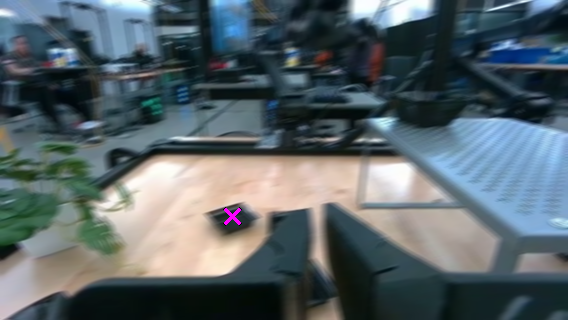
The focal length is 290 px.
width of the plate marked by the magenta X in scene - 57 mm
